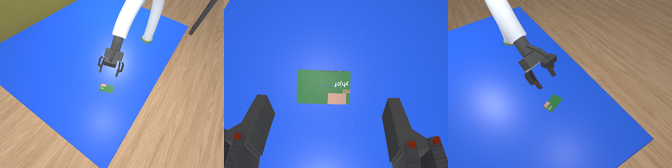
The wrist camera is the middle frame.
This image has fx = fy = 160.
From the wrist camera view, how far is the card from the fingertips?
148 mm
